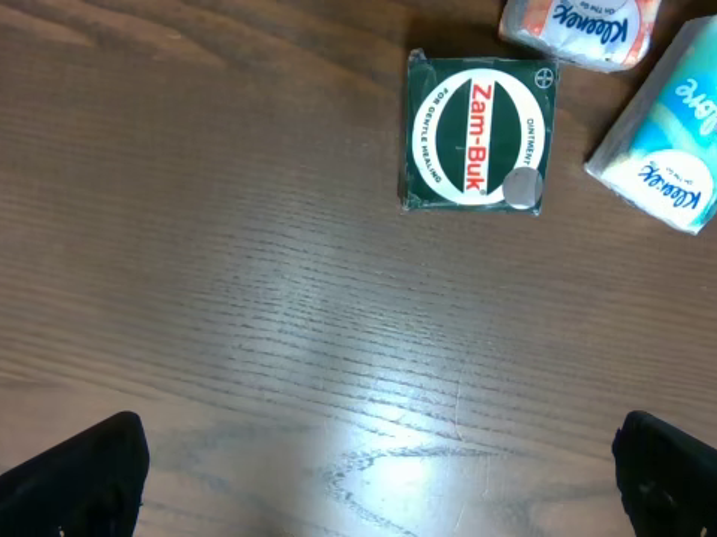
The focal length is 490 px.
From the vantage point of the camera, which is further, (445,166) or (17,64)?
(17,64)

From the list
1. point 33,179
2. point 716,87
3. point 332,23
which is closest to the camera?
point 716,87

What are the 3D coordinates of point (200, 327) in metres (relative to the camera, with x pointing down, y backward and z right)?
(0.031, -0.259, -0.083)

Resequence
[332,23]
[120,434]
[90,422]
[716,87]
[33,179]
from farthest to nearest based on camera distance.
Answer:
1. [90,422]
2. [33,179]
3. [332,23]
4. [716,87]
5. [120,434]

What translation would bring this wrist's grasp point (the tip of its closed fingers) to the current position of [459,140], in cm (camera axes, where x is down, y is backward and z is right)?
(-8.7, -10.6, 4.0)

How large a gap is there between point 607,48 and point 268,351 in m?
0.209

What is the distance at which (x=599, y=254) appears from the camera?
9.21 inches

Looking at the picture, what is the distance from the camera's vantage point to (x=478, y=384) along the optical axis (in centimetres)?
25.7

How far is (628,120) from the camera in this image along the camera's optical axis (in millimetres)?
200

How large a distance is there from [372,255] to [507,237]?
6.6 centimetres

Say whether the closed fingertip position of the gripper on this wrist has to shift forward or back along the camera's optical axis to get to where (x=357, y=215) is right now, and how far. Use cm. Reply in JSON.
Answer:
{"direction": "forward", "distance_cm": 14.2}

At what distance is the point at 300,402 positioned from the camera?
0.267 m

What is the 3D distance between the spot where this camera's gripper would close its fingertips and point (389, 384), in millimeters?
168

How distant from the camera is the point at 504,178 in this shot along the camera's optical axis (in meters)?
0.203

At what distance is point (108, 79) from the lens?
0.745 feet

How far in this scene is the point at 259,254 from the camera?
0.805 feet

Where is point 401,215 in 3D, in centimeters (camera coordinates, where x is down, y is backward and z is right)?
(-2.6, -23.5, 2.1)

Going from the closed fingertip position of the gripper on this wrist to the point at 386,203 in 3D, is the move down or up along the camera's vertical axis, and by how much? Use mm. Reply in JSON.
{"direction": "up", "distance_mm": 65}

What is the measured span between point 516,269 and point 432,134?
0.271ft

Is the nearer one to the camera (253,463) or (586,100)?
(586,100)

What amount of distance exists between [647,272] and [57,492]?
25.0 cm

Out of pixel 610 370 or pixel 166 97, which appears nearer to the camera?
pixel 166 97

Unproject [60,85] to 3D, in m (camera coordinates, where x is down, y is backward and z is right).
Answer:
(-0.085, -0.229, -0.139)

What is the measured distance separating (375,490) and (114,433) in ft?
0.725

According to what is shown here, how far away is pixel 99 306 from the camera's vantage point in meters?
0.260

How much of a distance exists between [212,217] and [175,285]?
43mm

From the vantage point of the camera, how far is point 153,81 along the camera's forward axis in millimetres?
226
